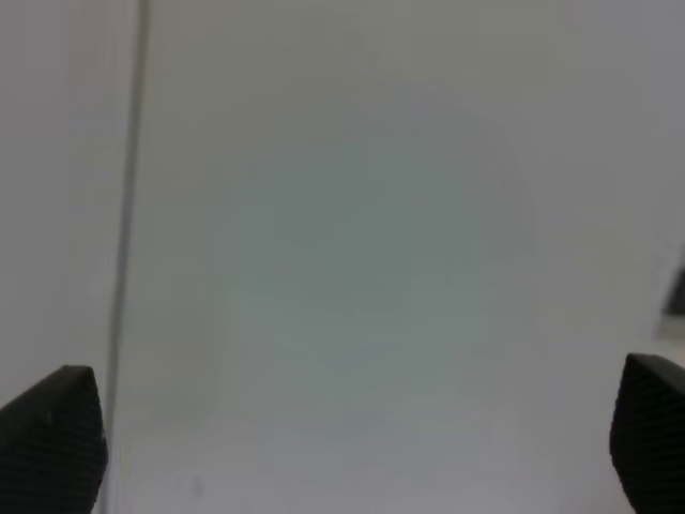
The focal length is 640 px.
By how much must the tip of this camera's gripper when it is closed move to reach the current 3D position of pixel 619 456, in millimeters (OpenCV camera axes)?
(47, 6, 1)

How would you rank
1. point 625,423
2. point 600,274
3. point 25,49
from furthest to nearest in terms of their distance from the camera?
point 600,274, point 25,49, point 625,423

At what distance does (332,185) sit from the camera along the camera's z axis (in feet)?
1.03

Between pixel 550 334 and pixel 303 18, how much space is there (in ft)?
0.66

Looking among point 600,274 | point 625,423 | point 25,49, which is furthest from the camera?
point 600,274

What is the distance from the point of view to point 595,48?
1.028ft

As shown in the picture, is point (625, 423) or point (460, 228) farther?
point (460, 228)

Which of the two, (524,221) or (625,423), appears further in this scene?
(524,221)

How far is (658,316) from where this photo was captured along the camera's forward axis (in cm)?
34.6

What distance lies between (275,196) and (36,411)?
221 mm

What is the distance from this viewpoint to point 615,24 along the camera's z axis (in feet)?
1.02

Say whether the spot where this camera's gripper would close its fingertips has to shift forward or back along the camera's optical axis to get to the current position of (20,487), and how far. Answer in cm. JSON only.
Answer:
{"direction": "back", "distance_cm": 2.9}

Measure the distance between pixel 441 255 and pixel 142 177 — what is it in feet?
0.49

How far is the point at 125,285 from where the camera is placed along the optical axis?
313 mm

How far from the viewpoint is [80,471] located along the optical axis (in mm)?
110

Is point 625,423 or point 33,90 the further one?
point 33,90

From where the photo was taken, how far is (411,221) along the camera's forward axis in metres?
0.32

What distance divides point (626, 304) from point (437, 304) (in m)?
0.10

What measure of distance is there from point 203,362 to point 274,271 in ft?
0.19

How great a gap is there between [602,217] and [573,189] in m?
0.02

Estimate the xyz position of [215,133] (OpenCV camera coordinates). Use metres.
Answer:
(-0.058, -0.060, 0.303)

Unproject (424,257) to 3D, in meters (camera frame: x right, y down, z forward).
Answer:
(0.043, -0.002, 0.325)

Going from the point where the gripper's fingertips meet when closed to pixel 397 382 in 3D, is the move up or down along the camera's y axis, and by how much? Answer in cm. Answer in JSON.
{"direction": "down", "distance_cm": 3.3}

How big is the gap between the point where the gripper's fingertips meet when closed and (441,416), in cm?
23.5

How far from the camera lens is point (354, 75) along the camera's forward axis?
30.4 centimetres

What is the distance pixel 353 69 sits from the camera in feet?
1.00

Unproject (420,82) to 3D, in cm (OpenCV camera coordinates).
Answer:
(3.8, -8.5, 30.8)
